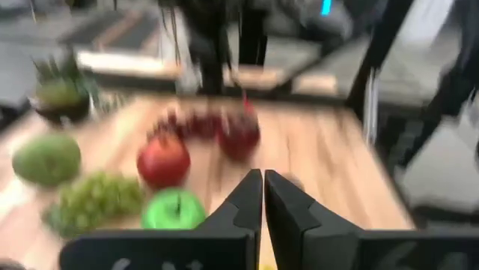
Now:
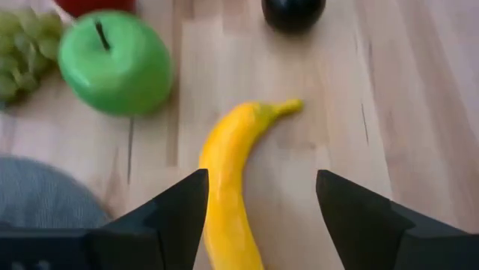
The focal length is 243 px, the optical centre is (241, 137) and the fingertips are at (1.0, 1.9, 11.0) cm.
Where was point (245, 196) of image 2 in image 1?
out of view
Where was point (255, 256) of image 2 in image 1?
out of view
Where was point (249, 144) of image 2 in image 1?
out of view
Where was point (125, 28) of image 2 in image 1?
[190, 205]
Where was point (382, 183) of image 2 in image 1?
out of view
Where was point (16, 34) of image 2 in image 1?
[111, 190]
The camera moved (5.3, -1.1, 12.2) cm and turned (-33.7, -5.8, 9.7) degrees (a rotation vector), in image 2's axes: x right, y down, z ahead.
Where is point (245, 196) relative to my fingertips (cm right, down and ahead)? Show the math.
In image 1: out of view, so can't triangulate
Depth by eye ≈ 19.7 cm
Right of the camera = (x - centre x) · depth / focal length = (245 - 241) · 19.7 / 243 = 0.3 cm
Down from the camera = (y - centre y) · depth / focal length = (196 - 137) · 19.7 / 243 = 4.8 cm
From the fingertips = (right, down, depth) - fingertips = (0.3, 4.8, 19.7) - (1.0, 1.9, 11.0) = (-0.7, 2.9, 8.7) cm
Is that point where the fingertips would close? no
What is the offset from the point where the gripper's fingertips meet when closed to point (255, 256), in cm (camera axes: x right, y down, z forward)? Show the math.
In image 1: out of view, so can't triangulate
Depth by eye ≈ 16.9 cm
Right of the camera = (x - centre x) · depth / focal length = (255 - 241) · 16.9 / 243 = 1.0 cm
Down from the camera = (y - centre y) · depth / focal length = (256 - 137) · 16.9 / 243 = 8.3 cm
From the fingertips = (right, down, depth) - fingertips = (1.0, 8.3, 16.9) - (1.0, 1.9, 11.0) = (0.0, 6.4, 5.9) cm
Is that point where the fingertips would close? no
